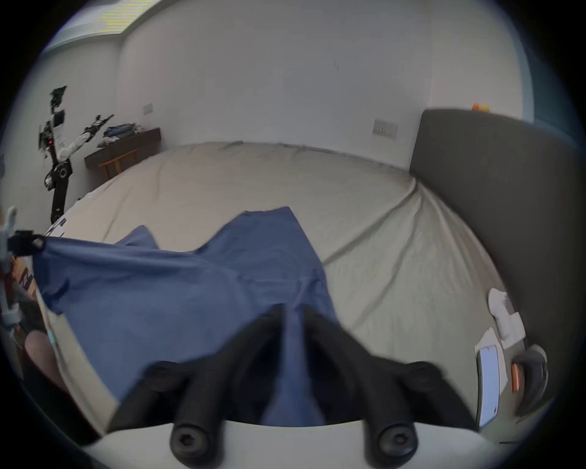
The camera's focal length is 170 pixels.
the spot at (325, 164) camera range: 827 millimeters
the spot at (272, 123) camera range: 1087 millimeters
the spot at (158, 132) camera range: 1193 millimeters
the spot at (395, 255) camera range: 331 millimeters
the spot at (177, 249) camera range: 307 millimeters
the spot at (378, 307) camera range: 237 millimeters
